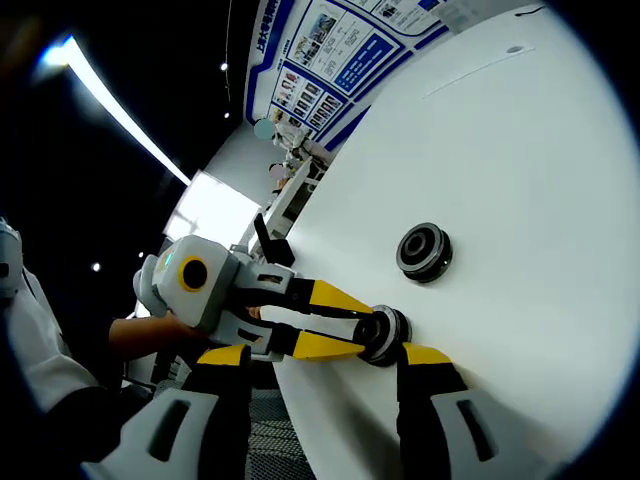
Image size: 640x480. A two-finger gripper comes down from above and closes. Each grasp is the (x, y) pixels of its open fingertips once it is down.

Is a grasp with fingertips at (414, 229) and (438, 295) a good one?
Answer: Yes

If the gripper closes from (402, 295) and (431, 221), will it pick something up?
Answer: Yes

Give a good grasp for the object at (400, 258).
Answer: [[398, 287], [454, 223]]

